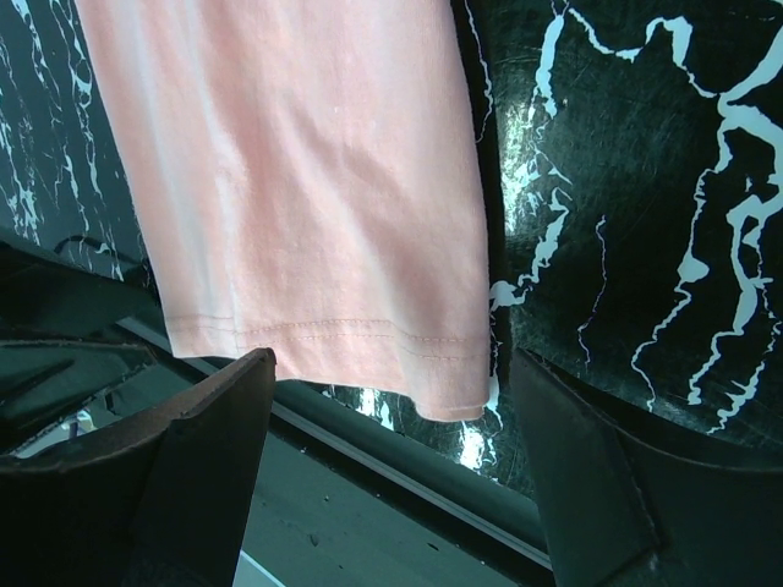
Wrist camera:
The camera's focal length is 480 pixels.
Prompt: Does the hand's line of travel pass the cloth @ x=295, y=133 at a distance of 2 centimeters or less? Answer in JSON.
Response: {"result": false}

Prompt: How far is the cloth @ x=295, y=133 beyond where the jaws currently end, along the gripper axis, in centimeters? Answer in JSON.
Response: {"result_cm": 8.7}

